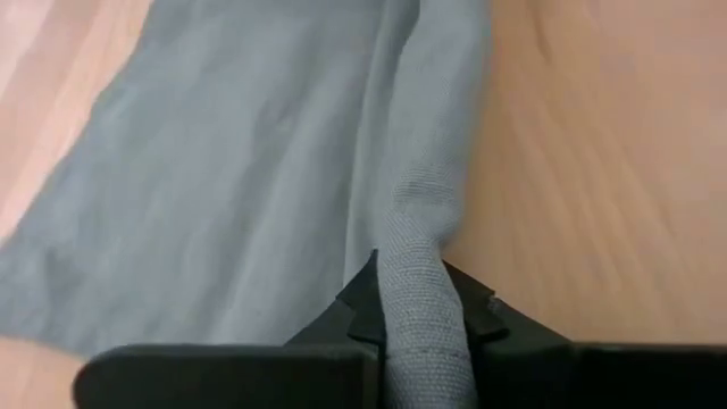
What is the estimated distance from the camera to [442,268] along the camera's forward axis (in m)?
0.084

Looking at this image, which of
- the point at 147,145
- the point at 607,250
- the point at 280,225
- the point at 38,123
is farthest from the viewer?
the point at 38,123

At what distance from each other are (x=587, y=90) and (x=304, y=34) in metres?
0.128

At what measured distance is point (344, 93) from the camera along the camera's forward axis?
0.159 m

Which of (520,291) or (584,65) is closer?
(520,291)

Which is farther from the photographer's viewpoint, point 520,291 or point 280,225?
point 280,225

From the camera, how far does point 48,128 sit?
0.645 ft

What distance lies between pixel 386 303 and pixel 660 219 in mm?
100

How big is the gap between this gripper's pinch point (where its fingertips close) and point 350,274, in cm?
2.2

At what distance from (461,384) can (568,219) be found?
0.085 metres

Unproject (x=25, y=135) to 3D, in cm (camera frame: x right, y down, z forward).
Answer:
(-18.7, -4.0, 20.0)

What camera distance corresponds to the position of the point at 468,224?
128mm

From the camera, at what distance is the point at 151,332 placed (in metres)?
0.137

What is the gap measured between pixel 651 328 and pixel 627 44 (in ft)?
0.347

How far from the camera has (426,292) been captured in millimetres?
74

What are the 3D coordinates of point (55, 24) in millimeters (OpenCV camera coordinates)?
(-204, -121, 239)

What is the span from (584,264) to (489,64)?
87mm

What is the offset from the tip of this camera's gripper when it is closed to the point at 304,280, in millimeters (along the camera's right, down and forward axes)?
(-32, 6, 21)

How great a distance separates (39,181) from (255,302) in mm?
142

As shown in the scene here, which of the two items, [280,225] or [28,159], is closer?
[280,225]

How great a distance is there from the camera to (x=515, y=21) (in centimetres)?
15.8

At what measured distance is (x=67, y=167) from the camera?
0.180 m

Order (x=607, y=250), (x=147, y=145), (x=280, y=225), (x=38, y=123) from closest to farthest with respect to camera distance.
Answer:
(x=607, y=250)
(x=280, y=225)
(x=147, y=145)
(x=38, y=123)

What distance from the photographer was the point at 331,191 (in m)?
0.141

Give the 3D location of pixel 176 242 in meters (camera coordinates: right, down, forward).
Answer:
(-0.077, 0.014, 0.148)

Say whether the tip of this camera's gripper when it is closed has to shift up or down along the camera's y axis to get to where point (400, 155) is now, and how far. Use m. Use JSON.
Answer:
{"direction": "up", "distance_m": 0.038}

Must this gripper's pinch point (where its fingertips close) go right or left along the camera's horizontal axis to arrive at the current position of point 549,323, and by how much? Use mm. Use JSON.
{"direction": "right", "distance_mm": 46}
